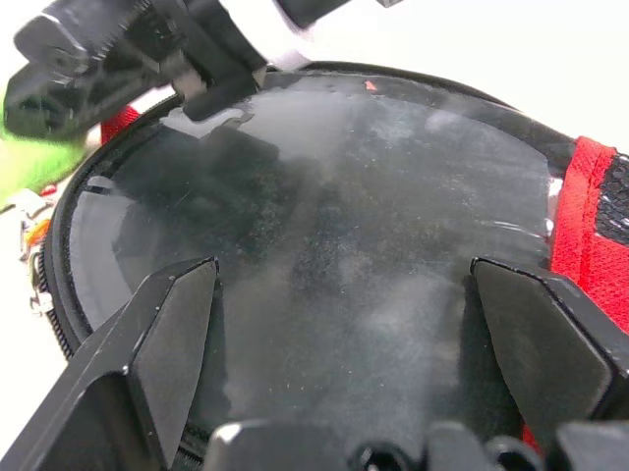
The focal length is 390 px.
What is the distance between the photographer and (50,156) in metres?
0.14

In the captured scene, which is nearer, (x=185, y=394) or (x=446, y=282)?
(x=185, y=394)

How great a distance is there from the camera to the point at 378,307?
0.11 m

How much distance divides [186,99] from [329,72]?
0.313 feet

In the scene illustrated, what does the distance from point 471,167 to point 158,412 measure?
128 millimetres

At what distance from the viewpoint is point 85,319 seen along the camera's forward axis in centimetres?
10.4

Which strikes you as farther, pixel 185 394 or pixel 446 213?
pixel 446 213

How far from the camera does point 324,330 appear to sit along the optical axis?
0.10 meters

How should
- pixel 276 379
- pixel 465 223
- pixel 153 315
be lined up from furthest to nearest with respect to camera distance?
pixel 465 223 > pixel 276 379 > pixel 153 315

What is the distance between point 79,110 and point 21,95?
16mm

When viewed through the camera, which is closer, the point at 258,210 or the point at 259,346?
the point at 259,346

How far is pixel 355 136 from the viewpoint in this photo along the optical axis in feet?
0.52

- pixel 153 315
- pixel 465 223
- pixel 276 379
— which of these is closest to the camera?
pixel 153 315

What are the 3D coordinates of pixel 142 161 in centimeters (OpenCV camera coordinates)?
(-6.9, -3.1, 15.4)

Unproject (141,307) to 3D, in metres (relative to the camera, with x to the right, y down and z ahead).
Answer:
(-0.031, 0.013, 0.070)

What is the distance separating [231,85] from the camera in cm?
11.7

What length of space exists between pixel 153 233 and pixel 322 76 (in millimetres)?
116

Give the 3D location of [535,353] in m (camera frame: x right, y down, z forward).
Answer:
(0.044, 0.023, 0.076)

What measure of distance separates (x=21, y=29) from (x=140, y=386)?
0.269ft

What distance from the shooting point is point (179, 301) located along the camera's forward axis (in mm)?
78

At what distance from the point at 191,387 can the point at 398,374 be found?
0.05 meters

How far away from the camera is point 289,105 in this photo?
0.580 ft

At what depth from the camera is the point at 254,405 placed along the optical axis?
0.303 ft
